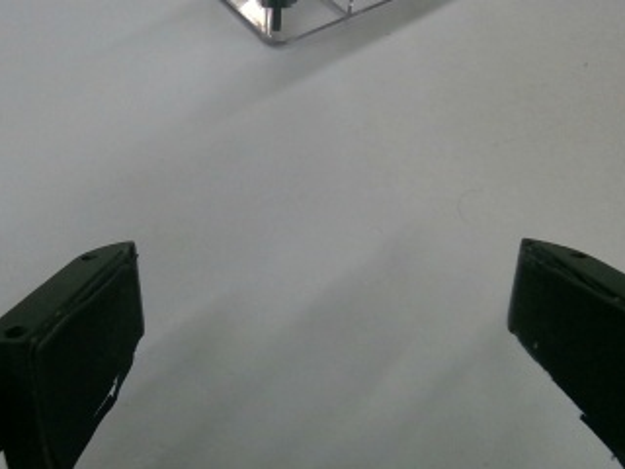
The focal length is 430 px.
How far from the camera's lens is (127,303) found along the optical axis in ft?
0.274

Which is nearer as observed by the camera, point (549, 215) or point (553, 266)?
point (553, 266)

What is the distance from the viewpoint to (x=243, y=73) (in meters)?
0.178

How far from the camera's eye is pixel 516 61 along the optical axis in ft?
0.654

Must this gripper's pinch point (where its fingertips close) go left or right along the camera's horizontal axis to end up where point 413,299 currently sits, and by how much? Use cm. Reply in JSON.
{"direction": "right", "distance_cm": 3.0}

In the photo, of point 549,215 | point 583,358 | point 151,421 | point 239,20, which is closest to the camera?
point 583,358

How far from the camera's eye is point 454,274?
0.460 feet

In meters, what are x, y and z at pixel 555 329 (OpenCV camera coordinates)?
(0.046, 0.018, 0.083)

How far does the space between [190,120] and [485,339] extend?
129mm

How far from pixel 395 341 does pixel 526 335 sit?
42 mm

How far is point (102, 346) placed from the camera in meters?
0.073

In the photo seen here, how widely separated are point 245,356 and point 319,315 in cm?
2.5

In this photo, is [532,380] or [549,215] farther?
[549,215]

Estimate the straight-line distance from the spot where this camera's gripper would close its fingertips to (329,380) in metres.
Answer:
0.034

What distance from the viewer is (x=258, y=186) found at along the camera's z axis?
0.491ft

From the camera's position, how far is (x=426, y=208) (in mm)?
152

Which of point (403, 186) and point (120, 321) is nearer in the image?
point (120, 321)

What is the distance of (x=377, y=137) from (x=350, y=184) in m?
0.026

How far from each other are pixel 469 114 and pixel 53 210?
0.162 metres

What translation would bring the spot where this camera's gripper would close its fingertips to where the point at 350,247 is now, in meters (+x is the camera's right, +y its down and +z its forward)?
(0.011, -0.003, 0.027)

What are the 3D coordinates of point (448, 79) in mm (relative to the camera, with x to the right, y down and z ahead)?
(59, -68, 189)

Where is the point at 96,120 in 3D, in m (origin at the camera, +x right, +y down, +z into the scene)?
(-0.083, -0.044, 0.157)

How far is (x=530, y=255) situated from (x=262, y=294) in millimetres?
74

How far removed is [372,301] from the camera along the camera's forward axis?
0.434 ft

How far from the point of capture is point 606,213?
0.523ft

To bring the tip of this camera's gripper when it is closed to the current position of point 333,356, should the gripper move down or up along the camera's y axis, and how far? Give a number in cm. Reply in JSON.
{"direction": "down", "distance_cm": 2.8}

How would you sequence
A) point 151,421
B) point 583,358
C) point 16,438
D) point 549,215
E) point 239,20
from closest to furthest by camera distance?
point 16,438, point 583,358, point 151,421, point 549,215, point 239,20
